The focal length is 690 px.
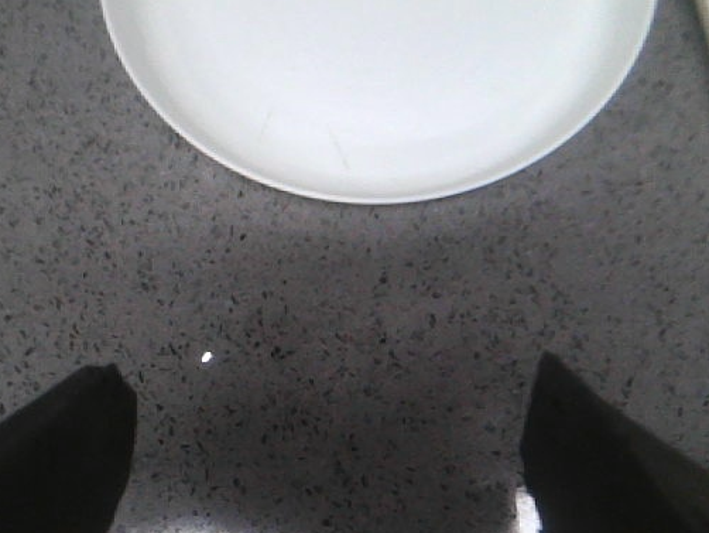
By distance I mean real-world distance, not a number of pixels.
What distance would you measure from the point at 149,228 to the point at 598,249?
0.146 m

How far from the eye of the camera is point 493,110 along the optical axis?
23.5cm

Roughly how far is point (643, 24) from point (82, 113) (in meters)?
0.187

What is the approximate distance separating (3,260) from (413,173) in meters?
0.137

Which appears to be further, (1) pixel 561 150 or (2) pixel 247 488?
(1) pixel 561 150

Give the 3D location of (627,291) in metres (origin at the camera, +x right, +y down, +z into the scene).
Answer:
(0.085, 0.008, 0.220)

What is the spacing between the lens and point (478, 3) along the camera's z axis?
0.808 ft

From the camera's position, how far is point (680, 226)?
0.225 m

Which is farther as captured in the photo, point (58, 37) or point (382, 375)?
point (58, 37)

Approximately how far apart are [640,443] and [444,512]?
0.127 metres

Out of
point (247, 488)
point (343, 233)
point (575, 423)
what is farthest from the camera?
point (343, 233)

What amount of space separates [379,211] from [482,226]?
0.111 ft

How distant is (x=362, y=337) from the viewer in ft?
0.713

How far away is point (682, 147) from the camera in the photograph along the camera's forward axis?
9.14 inches

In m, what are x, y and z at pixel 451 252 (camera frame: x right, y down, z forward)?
(0.031, -0.005, 0.225)

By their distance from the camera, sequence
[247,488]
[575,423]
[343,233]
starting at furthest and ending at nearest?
[343,233]
[247,488]
[575,423]

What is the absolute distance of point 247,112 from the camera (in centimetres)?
23.5

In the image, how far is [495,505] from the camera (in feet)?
0.670

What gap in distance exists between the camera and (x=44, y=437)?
85 millimetres

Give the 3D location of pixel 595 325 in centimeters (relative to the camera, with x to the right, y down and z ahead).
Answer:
(7.4, 1.8, 21.7)

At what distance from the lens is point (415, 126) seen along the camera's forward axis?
235mm

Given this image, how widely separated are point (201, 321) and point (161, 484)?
0.050 m

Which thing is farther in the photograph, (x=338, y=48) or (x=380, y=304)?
(x=338, y=48)
